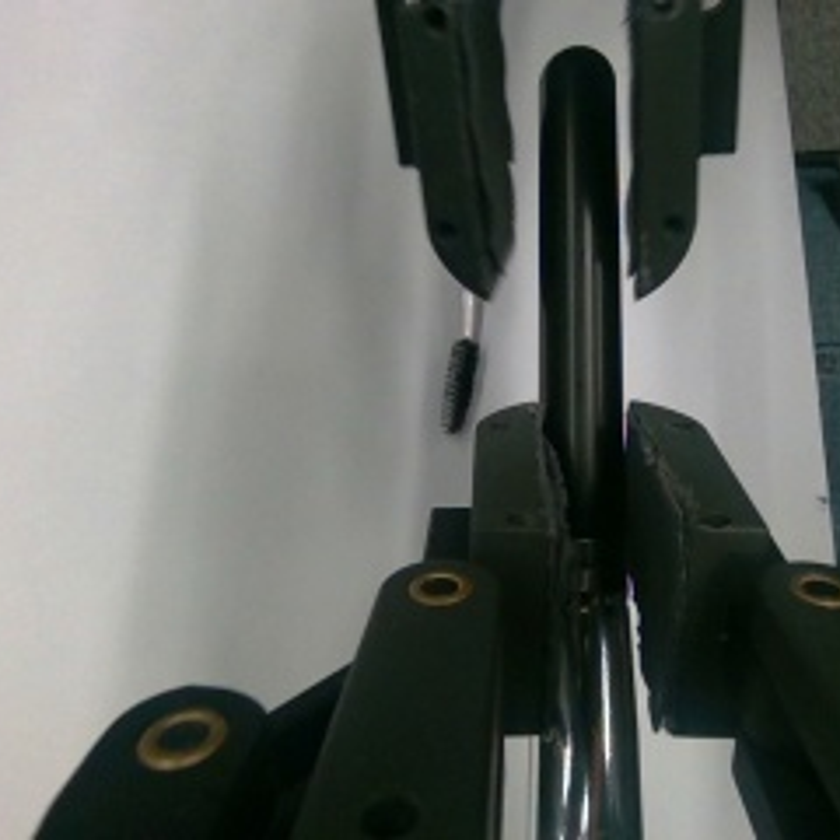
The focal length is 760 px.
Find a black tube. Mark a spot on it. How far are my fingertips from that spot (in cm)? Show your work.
Where the fingertips would meet: pixel (583, 470), depth ≈ 11.4 cm
Black tube: pixel (575, 134), depth ≈ 9.8 cm
Forward = object depth - fingertip depth = 9.8 - 11.4 = -1.6 cm
Right of the fingertips ≈ -0.2 cm
Down from the fingertips ≈ -4.4 cm
Distance = sqrt(forward^2 + right^2 + down^2) = sqrt((-1.6)^2 + (-0.2)^2 + (-4.4)^2) = 4.7 cm
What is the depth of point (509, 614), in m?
0.073
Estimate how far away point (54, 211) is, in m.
0.235
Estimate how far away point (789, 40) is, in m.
0.926
